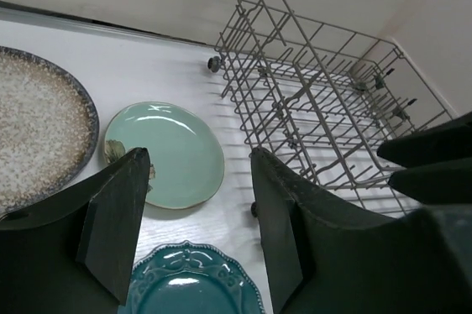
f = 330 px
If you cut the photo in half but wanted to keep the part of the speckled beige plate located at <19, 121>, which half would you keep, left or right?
left
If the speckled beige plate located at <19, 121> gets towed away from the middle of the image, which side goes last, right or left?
right
